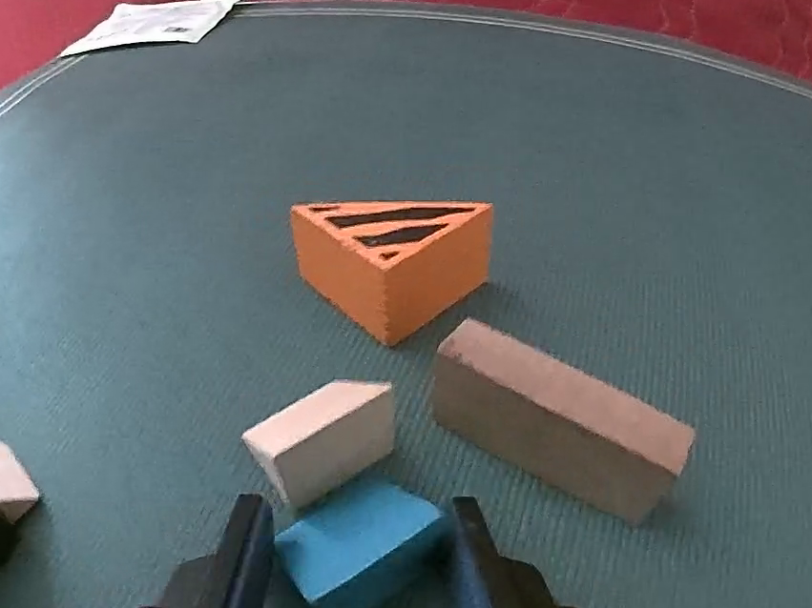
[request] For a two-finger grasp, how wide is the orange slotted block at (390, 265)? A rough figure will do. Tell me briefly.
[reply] The orange slotted block at (390, 265): about 40 millimetres.
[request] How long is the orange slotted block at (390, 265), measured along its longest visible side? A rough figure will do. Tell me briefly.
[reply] It measures roughly 57 millimetres.
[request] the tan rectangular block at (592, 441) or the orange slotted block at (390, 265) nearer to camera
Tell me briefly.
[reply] That's the tan rectangular block.
